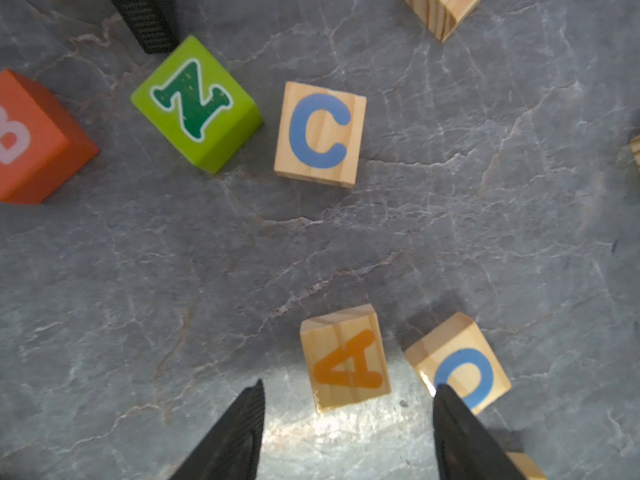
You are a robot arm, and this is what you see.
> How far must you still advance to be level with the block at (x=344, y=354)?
roughly 1.7 cm
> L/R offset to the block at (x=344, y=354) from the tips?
0.2 cm right
